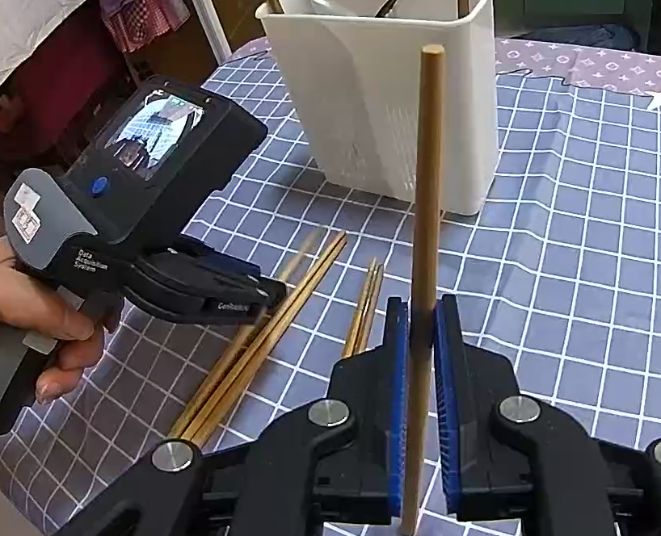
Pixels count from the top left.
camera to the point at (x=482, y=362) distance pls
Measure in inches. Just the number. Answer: 3.8
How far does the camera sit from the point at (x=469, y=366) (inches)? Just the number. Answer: 3.8
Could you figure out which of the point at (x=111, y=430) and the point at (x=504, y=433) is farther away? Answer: point at (x=111, y=430)
